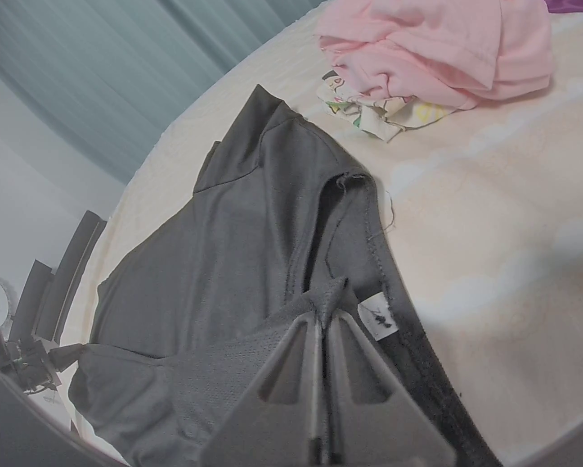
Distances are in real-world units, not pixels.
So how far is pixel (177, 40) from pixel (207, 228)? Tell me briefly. Roughly 155.2 cm in a straight line.
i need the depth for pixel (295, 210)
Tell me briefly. Roughly 16.7 cm.
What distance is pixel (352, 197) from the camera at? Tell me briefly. It's about 14.1 cm away.
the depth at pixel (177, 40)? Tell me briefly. Looks like 106.6 cm.
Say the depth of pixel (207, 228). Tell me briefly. Estimated at 24.5 cm.
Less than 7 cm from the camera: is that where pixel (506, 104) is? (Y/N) N
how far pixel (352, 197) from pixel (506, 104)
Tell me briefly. My estimate is 12.4 cm.
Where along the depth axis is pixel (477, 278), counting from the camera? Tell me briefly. Pixel (477, 278) sits about 8.5 cm away.
